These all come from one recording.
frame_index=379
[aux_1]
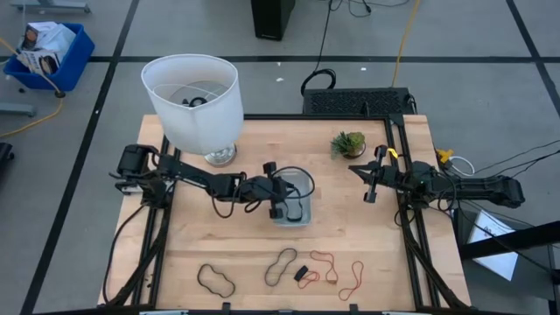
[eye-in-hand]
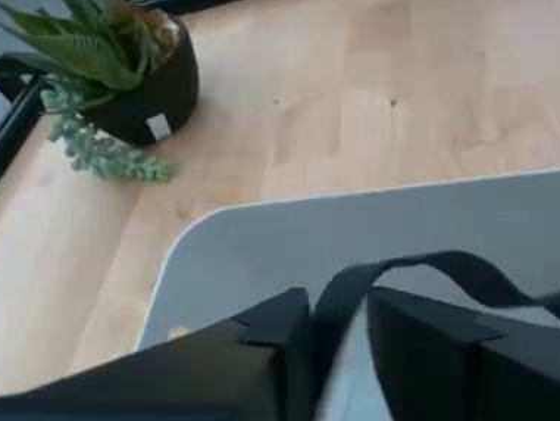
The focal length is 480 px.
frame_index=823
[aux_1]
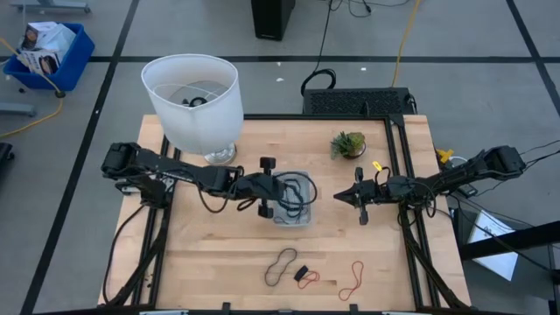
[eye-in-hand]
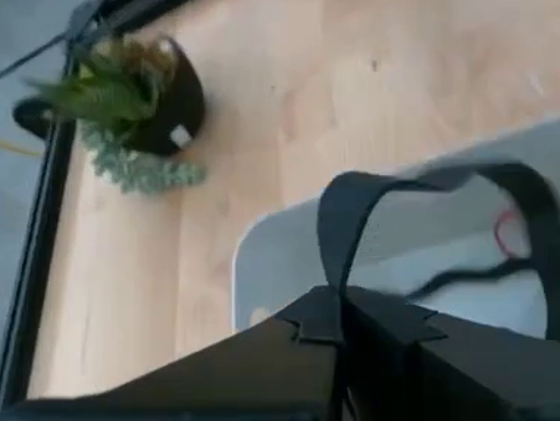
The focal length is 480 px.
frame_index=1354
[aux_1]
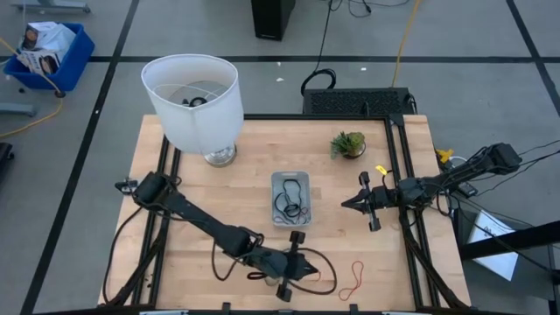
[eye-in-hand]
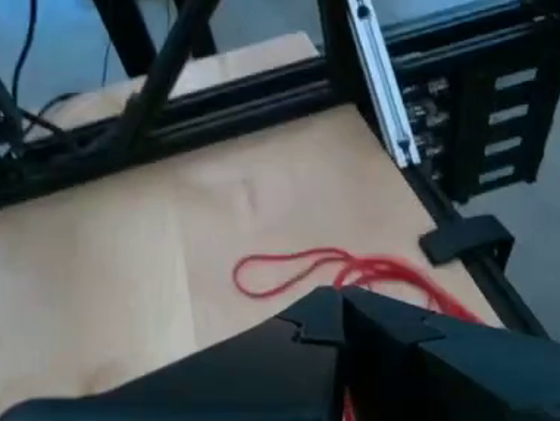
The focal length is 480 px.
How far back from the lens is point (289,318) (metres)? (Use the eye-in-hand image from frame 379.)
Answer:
0.084
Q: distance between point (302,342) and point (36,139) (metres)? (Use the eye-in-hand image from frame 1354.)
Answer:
0.493
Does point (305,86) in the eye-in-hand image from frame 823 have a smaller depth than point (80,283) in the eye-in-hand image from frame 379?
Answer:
No.
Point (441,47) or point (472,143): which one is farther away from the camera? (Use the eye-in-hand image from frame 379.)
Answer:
point (441,47)
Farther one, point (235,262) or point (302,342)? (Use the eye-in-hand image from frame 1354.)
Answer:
point (235,262)
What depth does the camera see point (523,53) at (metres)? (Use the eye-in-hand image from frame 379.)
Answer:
0.292
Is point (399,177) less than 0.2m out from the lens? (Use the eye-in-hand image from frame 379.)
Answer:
No.
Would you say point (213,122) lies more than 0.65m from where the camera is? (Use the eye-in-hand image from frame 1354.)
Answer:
No.
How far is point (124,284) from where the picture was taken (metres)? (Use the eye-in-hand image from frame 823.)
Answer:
0.386
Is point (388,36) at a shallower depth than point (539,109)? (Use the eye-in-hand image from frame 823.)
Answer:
No.
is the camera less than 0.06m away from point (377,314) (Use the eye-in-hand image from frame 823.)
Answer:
No.
